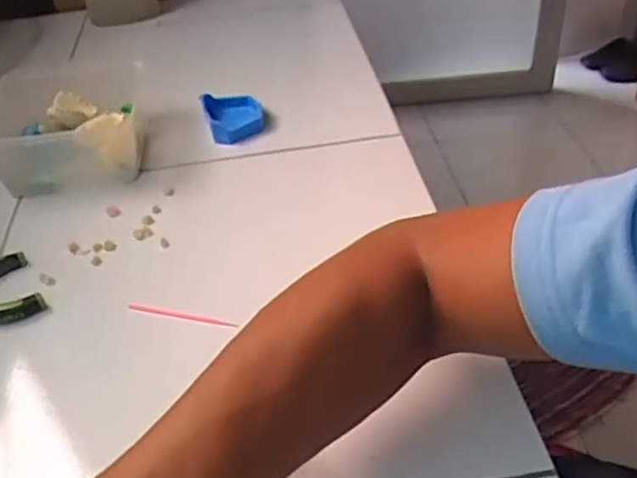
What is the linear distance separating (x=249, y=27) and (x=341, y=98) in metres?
0.238

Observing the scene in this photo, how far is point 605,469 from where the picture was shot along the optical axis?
25.77 inches

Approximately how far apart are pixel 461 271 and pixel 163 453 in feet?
0.596

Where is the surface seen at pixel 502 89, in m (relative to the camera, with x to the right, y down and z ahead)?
(0.548, -0.445, 2.024)

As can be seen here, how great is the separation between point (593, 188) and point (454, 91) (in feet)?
5.749

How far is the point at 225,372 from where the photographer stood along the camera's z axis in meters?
0.332

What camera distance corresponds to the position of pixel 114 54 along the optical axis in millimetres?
1018

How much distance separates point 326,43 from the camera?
109.7 centimetres

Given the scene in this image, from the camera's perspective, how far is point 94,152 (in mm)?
645

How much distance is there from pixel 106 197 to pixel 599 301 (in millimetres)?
481

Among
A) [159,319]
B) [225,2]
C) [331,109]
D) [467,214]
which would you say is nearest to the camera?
[467,214]

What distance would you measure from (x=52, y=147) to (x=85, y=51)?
1.407 ft

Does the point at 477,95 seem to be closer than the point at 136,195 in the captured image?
No

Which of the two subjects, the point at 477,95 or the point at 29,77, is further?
the point at 477,95

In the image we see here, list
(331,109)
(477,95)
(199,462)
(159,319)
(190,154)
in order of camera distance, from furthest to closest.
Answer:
1. (477,95)
2. (331,109)
3. (190,154)
4. (159,319)
5. (199,462)

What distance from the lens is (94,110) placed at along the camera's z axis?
0.719m

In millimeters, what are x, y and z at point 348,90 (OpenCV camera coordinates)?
(53, -262, 1193)

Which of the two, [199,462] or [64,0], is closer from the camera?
[199,462]

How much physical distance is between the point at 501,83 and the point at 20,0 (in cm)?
142.5

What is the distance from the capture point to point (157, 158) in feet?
2.300

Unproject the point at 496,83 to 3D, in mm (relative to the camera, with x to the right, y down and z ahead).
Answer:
(528, -463, 2015)

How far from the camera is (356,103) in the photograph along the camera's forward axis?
122.2 centimetres

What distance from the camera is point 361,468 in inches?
16.46
